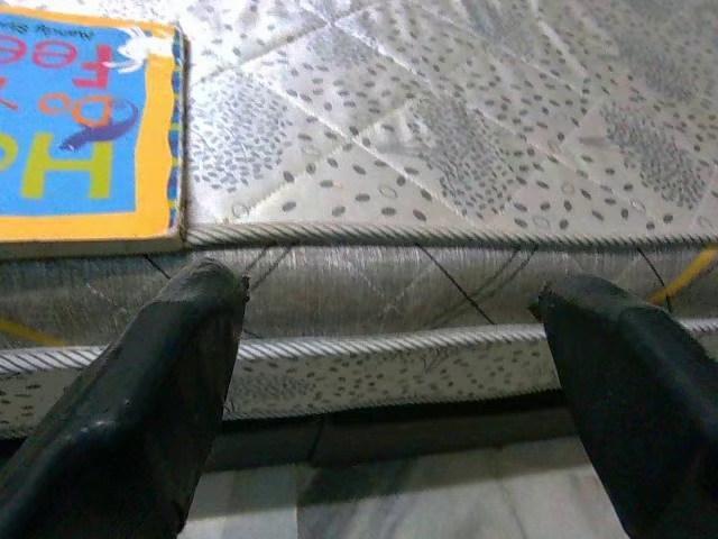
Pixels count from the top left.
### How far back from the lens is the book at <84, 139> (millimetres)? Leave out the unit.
236

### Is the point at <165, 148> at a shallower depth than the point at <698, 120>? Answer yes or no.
yes

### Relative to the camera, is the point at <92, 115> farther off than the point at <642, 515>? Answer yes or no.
yes

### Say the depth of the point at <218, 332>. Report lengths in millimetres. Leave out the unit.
80

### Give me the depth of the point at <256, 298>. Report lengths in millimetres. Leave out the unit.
239

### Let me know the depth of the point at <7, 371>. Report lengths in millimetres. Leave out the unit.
240

